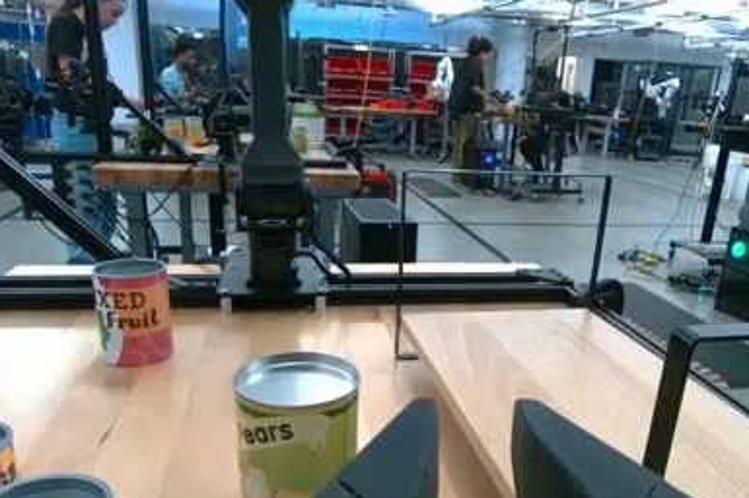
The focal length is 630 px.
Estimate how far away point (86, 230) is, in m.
0.690
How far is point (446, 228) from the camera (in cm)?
362.4
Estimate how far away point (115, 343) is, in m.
0.560
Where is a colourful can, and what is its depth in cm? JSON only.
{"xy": [131, 281], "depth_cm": 54.2}
